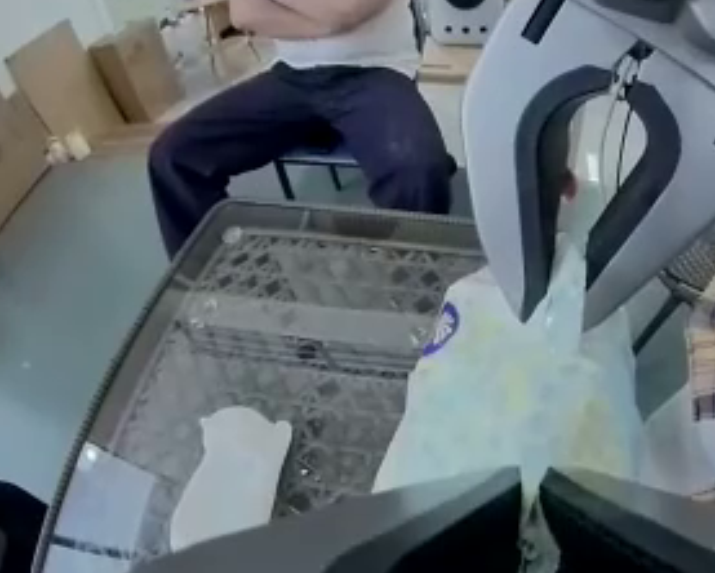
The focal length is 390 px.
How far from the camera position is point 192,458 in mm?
453

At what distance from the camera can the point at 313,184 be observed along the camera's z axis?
63.88 inches

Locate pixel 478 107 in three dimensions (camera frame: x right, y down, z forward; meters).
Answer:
(0.033, -0.054, 0.105)

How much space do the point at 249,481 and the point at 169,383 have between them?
0.685 feet

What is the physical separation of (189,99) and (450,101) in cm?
273.9

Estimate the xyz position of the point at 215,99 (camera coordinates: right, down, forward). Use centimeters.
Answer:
(-41.3, -49.6, 106.0)

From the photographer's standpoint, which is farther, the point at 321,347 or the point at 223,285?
the point at 223,285

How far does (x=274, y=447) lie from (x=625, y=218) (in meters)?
0.396

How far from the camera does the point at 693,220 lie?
82 mm

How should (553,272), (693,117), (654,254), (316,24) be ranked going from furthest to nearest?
(316,24), (553,272), (654,254), (693,117)

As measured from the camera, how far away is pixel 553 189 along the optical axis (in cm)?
12.0

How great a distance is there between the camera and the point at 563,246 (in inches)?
4.77

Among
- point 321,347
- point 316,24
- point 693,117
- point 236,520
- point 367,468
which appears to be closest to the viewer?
point 693,117

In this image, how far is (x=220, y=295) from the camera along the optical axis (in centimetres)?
58.1

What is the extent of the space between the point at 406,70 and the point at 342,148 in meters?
0.290

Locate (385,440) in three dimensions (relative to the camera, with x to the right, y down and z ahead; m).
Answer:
(0.024, 0.165, 0.412)

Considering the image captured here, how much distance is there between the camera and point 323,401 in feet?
1.499

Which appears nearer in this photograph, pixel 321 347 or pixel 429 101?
pixel 321 347

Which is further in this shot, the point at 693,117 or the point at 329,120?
the point at 329,120

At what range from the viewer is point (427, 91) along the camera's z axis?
1.335 m

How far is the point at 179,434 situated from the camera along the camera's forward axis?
47.3cm

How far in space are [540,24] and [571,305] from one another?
0.283ft

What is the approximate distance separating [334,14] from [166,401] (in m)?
0.874
